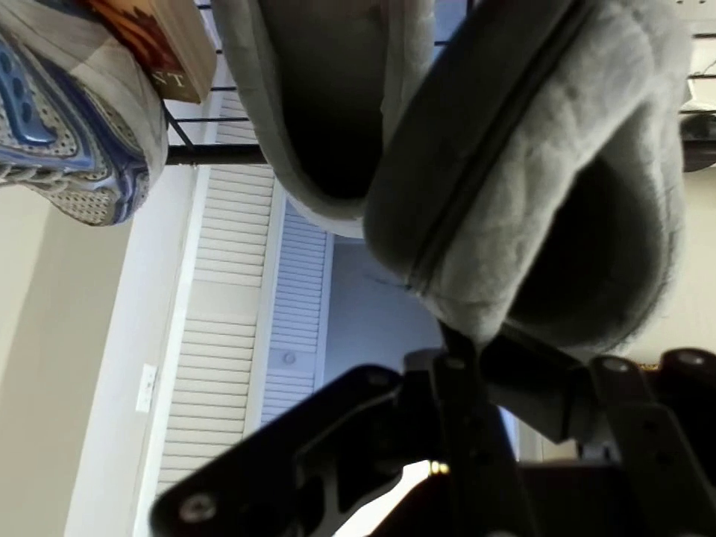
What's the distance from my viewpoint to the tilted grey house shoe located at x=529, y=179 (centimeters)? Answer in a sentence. Seen from the camera, the tilted grey house shoe located at x=529, y=179 lies at a depth of 11.4 centimeters.
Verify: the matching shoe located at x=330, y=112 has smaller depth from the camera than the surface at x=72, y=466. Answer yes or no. Yes.
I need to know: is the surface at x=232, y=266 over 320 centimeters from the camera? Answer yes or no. No.
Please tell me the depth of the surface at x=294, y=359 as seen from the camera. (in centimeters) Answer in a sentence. The estimated depth of the surface at x=294, y=359 from the camera is 278.1 centimeters.
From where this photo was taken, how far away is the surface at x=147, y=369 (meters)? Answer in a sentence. Measured from the camera, the surface at x=147, y=369 is 1.390 meters away.
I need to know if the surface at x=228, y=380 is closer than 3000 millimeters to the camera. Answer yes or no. Yes.
